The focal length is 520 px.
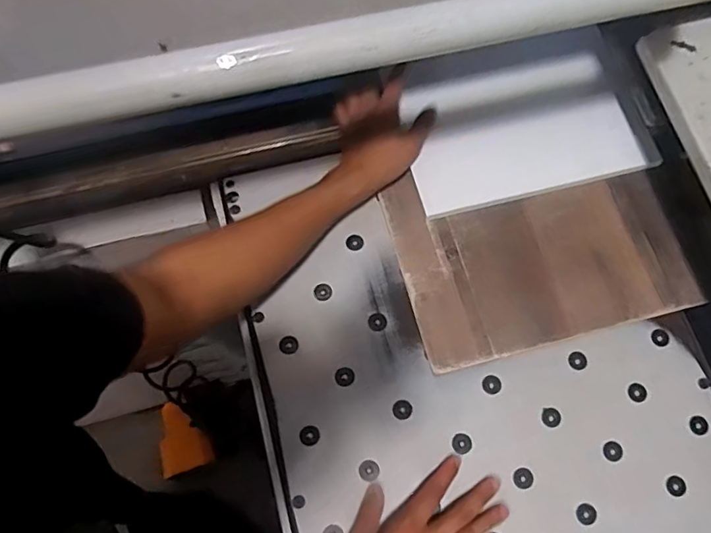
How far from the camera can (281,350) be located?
22.36 inches

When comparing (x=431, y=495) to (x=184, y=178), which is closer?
(x=431, y=495)

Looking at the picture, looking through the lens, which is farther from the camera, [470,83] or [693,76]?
[470,83]

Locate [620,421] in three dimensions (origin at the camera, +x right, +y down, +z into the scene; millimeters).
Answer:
(279, 164, 520)

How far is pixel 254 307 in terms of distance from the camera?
58.8 centimetres

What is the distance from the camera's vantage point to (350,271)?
0.599 meters

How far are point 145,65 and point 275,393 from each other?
32.2 cm

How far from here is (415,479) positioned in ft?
1.657

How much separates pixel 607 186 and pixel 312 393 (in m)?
0.420

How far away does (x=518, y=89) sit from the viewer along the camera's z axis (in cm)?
66.4

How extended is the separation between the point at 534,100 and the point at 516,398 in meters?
0.369

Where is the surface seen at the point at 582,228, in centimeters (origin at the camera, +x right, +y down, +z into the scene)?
(26.5, -4.2, 60.1)

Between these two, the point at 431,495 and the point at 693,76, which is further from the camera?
the point at 693,76

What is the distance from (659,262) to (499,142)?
0.768 ft

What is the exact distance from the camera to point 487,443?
520mm

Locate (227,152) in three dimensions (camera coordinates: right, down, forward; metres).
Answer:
(-0.160, -0.140, 0.694)

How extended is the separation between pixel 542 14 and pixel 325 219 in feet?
0.902

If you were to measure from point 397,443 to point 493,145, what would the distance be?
0.371 meters

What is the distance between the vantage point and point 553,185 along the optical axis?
617 millimetres

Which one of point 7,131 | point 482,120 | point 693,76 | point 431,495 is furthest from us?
point 482,120

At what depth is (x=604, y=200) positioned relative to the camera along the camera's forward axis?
0.611 m

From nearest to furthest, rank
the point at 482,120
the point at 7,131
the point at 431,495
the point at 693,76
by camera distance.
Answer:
the point at 7,131 < the point at 431,495 < the point at 693,76 < the point at 482,120

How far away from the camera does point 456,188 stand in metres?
0.622
